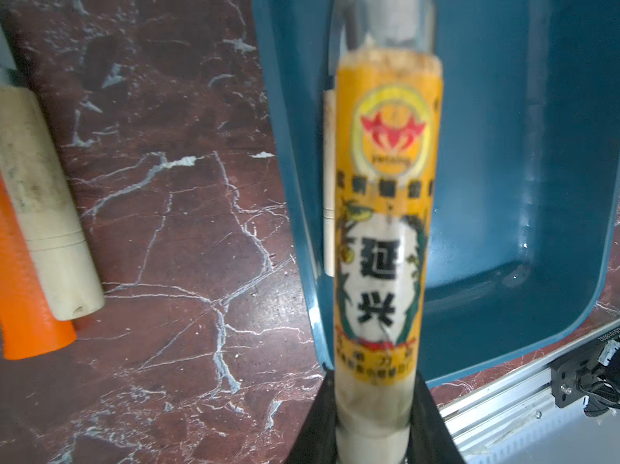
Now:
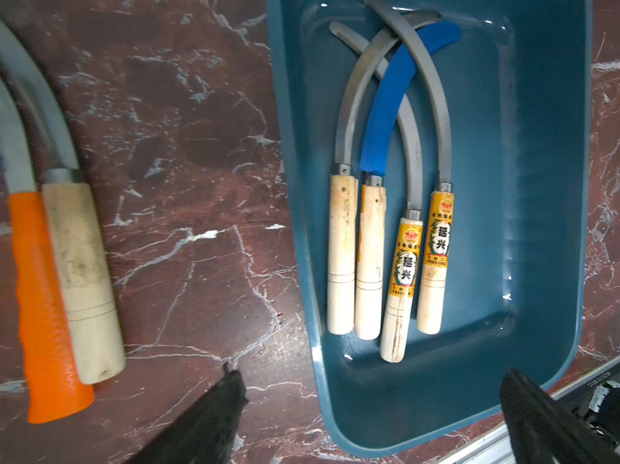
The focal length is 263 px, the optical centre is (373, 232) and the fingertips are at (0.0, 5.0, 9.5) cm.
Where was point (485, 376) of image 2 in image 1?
[493, 327]
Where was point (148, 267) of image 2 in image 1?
[120, 197]
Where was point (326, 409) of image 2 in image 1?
[322, 351]
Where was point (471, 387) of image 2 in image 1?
[477, 337]
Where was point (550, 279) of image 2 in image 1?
[574, 222]
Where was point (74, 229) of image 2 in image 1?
[20, 142]
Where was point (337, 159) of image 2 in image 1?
[330, 71]
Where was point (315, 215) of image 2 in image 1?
[306, 140]
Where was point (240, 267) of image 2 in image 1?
[225, 200]
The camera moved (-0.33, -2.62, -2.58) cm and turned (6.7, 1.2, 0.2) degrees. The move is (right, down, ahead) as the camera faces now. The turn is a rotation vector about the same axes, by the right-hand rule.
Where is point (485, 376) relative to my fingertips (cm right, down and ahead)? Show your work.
Same point in image 1: (493, 327)
Lens distortion: small, but non-square pixels can throw off triangulation
Depth by eye ~ 25.7 cm
Right of the camera ~ 11.0 cm
Down from the camera ~ 13.2 cm
From the fingertips = (right, down, depth) - fingertips = (11.0, 13.2, 25.7) - (0.0, 5.0, 9.5) = (11.0, 8.2, 16.2) cm
Between the fingers? no
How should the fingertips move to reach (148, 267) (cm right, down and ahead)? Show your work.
Same point in image 1: (120, 197)
Lens distortion: small, but non-square pixels can throw off triangulation
Depth by eye ~ 20.0 cm
Right of the camera ~ -17.1 cm
Down from the camera ~ 2.5 cm
From the fingertips = (right, down, depth) - fingertips = (-17.1, 2.5, 20.0) - (0.0, 5.0, 9.5) = (-17.1, -2.5, 10.5) cm
Between the fingers? no
